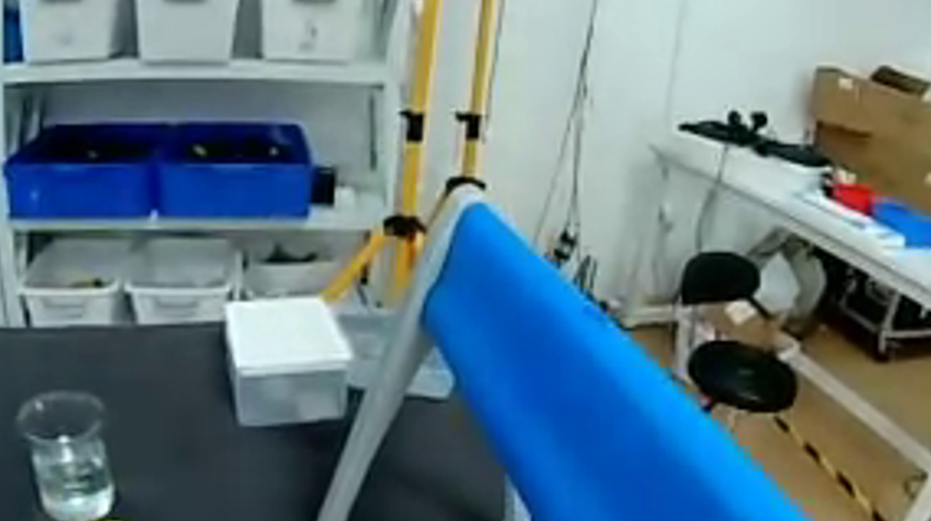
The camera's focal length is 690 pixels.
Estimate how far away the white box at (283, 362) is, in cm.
60.2
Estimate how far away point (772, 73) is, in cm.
268.4
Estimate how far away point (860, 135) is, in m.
2.609
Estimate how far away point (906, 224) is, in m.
1.522
